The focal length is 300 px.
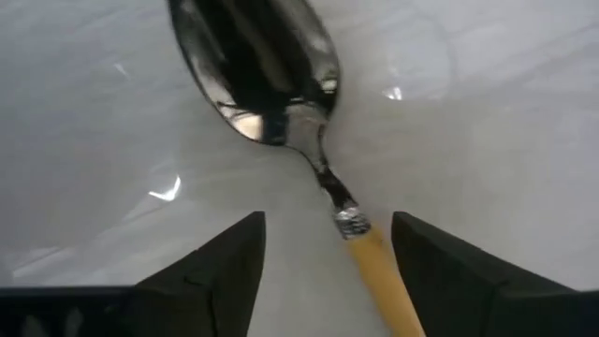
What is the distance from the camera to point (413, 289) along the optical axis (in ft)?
0.29

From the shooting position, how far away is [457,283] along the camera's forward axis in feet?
0.23

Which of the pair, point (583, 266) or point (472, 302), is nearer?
point (472, 302)

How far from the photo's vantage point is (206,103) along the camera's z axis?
0.384 feet

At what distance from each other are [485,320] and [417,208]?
76 mm

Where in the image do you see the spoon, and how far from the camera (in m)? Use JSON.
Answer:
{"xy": [280, 84], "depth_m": 0.102}

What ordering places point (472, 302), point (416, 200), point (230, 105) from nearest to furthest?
1. point (472, 302)
2. point (230, 105)
3. point (416, 200)

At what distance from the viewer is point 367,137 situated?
12.3cm

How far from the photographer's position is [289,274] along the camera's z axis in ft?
0.47

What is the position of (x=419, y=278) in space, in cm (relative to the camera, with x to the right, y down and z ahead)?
(3.3, 3.0, 8.6)

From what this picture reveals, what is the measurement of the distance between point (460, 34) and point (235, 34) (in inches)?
3.19

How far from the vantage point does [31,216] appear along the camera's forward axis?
131mm

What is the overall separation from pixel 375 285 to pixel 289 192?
0.06m

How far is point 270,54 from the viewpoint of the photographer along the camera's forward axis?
9.9 cm

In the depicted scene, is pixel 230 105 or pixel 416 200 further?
pixel 416 200

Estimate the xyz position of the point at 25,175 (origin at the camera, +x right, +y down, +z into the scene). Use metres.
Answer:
(-0.115, 0.002, 0.125)

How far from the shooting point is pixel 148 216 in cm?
13.2
